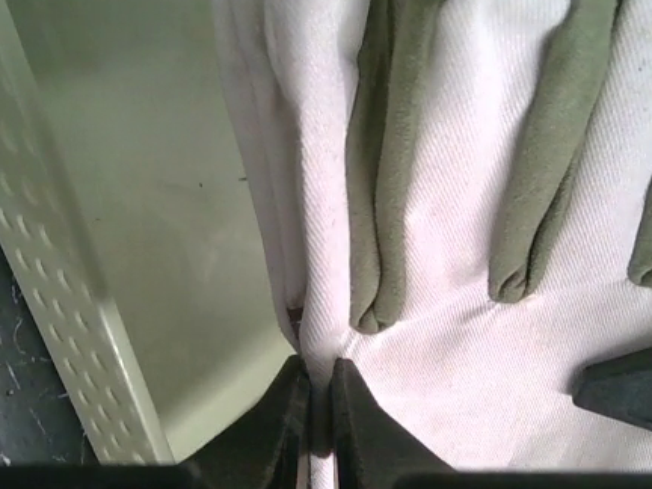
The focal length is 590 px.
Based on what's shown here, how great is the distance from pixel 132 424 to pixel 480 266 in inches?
4.98

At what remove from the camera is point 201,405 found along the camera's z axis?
275 millimetres

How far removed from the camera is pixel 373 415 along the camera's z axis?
0.10 metres

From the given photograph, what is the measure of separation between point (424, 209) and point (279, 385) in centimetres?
4.9

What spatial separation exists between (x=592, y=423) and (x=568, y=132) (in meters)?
0.10

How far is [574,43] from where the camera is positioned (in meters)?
0.11

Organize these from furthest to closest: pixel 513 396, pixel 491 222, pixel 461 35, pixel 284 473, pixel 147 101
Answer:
pixel 147 101, pixel 513 396, pixel 491 222, pixel 461 35, pixel 284 473

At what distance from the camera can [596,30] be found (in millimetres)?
110

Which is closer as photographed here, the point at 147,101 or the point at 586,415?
the point at 586,415

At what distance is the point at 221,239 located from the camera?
0.897 feet

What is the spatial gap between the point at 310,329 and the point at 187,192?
0.14 metres

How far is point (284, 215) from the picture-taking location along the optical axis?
126mm

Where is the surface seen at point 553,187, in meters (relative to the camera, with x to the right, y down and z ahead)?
(0.049, -0.012, 0.129)

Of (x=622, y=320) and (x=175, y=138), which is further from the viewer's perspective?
(x=175, y=138)

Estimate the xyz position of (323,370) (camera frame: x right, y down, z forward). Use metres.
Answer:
(-0.001, 0.029, 0.135)

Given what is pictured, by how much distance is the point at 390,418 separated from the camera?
0.10 m

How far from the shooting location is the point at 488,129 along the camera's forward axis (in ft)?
0.39

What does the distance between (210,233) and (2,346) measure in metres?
0.10

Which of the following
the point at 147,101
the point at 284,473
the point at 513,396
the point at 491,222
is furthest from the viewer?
the point at 147,101

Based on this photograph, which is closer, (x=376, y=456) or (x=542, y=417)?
(x=376, y=456)

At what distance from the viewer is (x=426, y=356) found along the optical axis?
6.19 inches

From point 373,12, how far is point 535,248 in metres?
0.07

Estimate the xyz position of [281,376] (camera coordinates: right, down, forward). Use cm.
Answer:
(-1.0, 2.9, 12.7)
